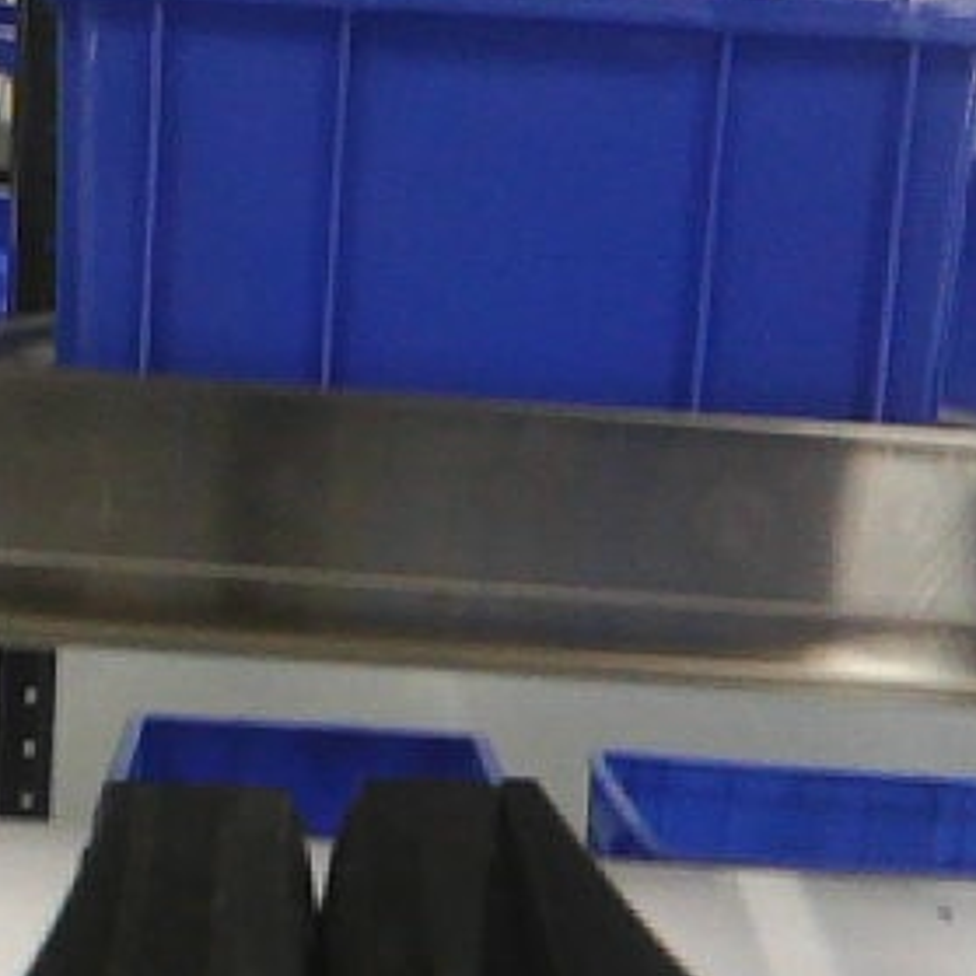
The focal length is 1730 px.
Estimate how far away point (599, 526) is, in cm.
63.1
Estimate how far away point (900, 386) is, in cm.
63.7
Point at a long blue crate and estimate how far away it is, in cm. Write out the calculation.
Pixel: (543, 190)
Edges: (59, 158), (960, 215)
Apparent span = sqrt((960 - 59)^2 + (215 - 158)^2) = 903 px
True span: about 32.9 cm
Distance = focal length * true span / apparent span = 1730 * 32.9 / 903 = 63.0 cm
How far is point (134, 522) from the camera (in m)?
0.627
